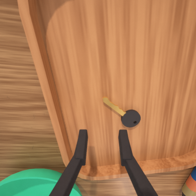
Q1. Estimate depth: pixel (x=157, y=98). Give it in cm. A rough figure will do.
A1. 15

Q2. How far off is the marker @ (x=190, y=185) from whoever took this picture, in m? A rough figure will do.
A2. 0.20

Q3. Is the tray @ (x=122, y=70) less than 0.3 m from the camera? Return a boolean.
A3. True

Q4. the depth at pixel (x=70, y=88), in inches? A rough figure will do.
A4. 5

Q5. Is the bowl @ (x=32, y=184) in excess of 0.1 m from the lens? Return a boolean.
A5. True

